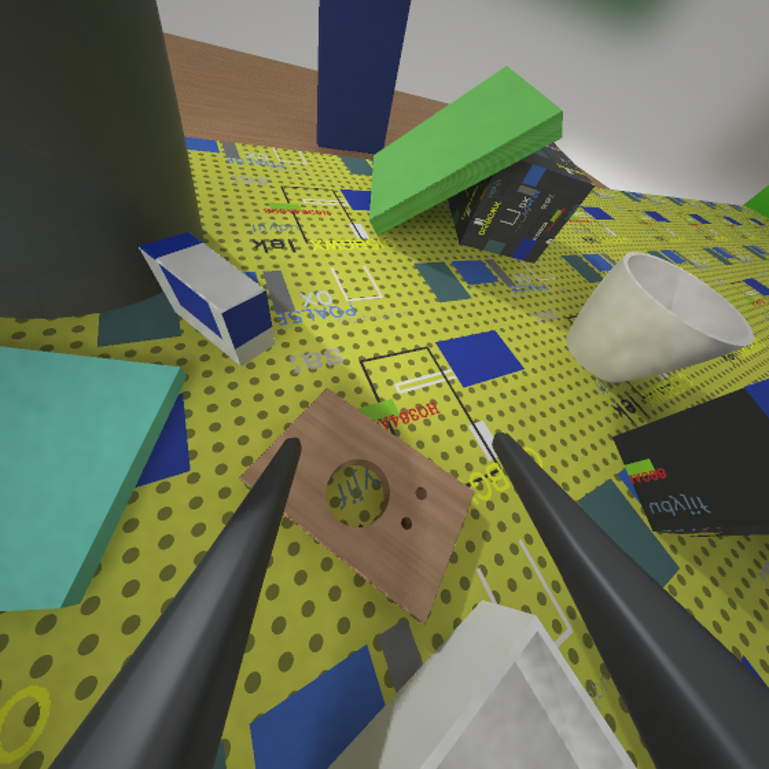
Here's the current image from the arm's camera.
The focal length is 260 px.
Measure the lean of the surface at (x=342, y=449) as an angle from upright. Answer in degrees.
90
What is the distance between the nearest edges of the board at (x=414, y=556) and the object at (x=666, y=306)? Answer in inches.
6.1
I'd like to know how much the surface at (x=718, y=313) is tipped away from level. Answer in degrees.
86
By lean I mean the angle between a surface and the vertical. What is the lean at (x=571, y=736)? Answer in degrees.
0
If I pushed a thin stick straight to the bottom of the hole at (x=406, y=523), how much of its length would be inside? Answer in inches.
0.3
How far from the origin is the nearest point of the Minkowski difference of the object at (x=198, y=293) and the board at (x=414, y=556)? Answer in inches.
1.8
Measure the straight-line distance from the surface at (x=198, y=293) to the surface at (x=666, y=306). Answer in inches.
13.0
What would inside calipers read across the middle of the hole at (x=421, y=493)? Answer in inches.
0.2
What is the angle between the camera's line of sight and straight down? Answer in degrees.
35
